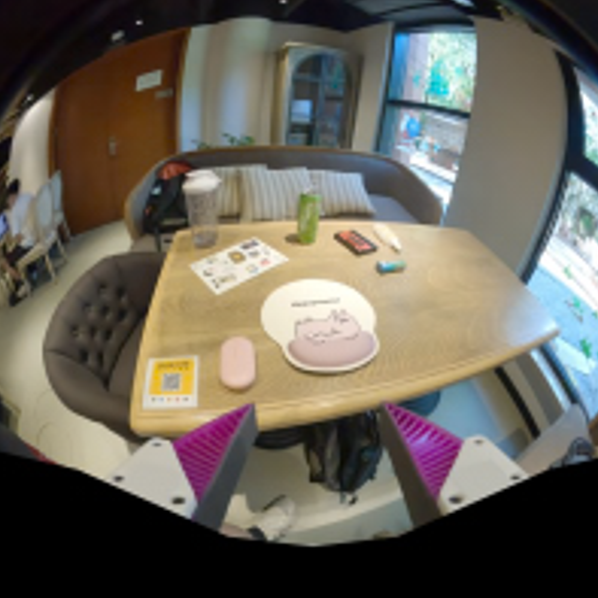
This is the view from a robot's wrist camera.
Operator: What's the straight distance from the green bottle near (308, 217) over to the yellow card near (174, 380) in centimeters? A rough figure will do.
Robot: 52 centimetres
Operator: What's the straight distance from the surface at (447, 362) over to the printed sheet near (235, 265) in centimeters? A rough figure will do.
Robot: 53 centimetres
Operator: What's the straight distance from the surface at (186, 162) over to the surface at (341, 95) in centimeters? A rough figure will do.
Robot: 200 centimetres
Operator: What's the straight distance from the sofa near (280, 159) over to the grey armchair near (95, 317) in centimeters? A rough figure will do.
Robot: 144 centimetres
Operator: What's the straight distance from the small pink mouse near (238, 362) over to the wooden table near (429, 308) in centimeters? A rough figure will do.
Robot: 44 centimetres
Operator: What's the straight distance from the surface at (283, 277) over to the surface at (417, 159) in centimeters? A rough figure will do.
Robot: 210 centimetres
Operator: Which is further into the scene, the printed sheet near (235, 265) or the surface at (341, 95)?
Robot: the surface at (341, 95)
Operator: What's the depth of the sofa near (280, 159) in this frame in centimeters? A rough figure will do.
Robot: 158 centimetres
